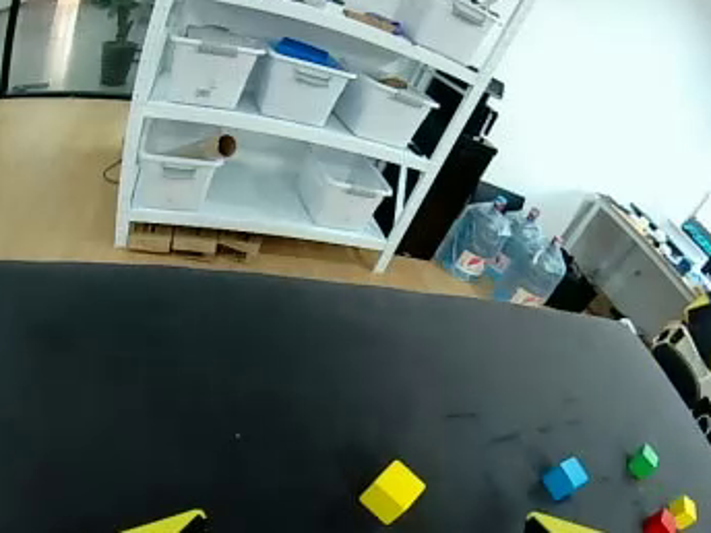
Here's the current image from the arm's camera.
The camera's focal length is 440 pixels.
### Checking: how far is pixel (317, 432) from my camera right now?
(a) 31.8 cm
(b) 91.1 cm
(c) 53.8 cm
(a) 31.8 cm

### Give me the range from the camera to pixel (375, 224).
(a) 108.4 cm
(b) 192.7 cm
(b) 192.7 cm

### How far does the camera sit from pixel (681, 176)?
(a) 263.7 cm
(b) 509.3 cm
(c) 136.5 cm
(a) 263.7 cm

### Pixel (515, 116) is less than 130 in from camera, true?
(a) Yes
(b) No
(a) Yes

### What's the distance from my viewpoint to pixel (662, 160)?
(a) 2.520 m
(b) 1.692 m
(a) 2.520 m

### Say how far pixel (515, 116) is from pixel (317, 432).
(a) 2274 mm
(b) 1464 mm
(a) 2274 mm

